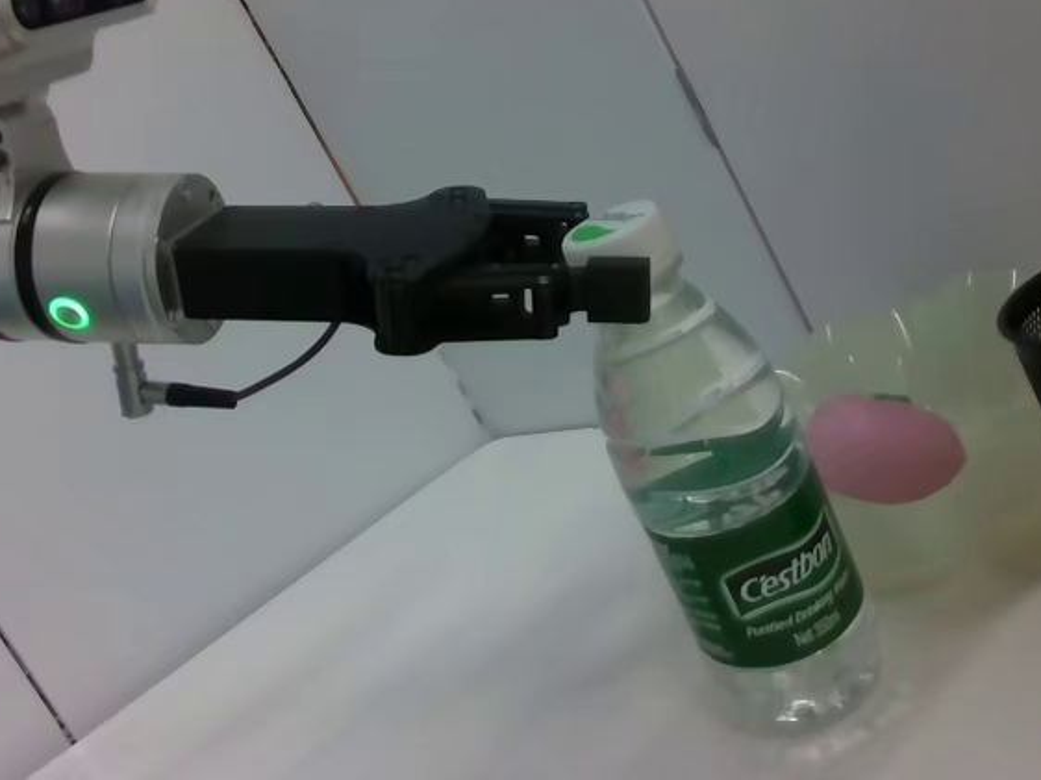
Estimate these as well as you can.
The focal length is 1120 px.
Question: how big is the bottle lengthwise
Roughly is fine.
Answer: 184 mm

Question: I'm trying to figure out if the bottle or the pink peach is closer to the camera. Which?
Answer: the bottle

Question: open gripper how much for the bottle? Roughly is fine.
Answer: 62 mm

